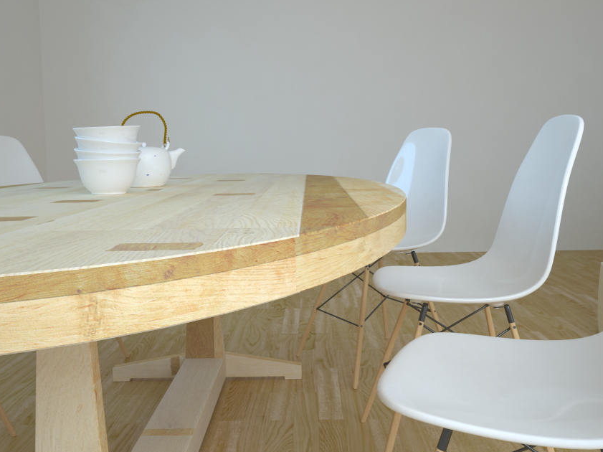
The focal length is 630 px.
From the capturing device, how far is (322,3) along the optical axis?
4.76 metres

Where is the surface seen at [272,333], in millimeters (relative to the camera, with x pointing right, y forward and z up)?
(-129, 2869, -483)

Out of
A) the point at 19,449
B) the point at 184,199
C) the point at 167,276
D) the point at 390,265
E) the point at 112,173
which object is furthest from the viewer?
the point at 390,265

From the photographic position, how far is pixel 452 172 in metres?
4.90

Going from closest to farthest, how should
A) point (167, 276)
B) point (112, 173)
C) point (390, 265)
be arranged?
point (167, 276)
point (112, 173)
point (390, 265)

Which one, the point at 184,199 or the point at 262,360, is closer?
the point at 184,199

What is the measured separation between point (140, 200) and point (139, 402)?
1.07 metres

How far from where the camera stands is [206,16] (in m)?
4.78

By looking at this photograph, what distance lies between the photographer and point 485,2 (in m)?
4.74

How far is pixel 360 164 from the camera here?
490cm

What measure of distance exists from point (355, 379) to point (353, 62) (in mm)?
3157

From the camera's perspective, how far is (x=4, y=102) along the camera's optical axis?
13.9ft

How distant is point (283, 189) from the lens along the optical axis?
1566 millimetres

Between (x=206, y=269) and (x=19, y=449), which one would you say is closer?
(x=206, y=269)

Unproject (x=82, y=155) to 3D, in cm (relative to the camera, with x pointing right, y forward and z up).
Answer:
(-49, 142, 16)

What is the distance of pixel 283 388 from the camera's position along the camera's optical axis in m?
2.22

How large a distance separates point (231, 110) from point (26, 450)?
3.43m

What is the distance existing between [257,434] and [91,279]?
1.43 meters

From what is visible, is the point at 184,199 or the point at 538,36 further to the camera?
the point at 538,36

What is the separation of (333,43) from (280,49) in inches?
15.8

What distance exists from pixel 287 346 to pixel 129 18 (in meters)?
3.22

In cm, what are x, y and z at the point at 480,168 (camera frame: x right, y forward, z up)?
(138, 489, 45)

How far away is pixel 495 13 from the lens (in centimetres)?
475
